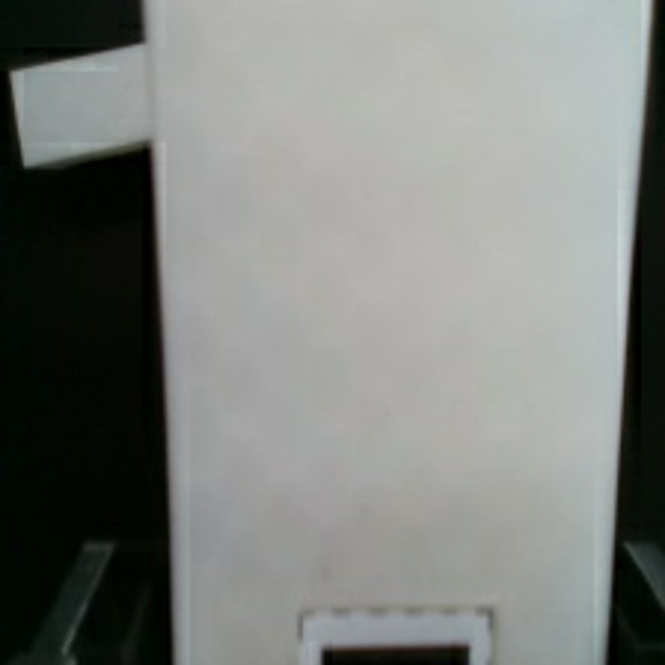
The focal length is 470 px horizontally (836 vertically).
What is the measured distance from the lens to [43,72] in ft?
0.578

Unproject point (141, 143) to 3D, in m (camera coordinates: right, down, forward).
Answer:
(-0.077, -0.040, 0.185)

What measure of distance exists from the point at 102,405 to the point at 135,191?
0.058m

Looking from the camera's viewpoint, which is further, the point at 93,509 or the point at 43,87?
the point at 93,509

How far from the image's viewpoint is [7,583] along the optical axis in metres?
0.218

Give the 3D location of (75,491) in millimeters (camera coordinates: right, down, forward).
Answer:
(-121, 43, 218)

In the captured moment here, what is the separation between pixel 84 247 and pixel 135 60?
58 millimetres

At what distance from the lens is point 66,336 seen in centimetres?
21.2

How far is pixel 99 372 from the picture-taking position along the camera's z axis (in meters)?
0.215

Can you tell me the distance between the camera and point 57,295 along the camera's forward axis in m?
0.209

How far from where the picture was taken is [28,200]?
0.665 feet

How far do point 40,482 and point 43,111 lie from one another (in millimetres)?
98

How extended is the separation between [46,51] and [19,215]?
4.1 centimetres

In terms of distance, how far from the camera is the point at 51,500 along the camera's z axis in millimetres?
217

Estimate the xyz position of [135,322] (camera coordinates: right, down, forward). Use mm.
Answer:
(-92, -1, 213)

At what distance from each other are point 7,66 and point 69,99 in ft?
0.136

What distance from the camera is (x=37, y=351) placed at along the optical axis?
0.211 m

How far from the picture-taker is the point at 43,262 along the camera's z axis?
0.678ft

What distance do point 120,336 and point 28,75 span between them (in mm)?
69
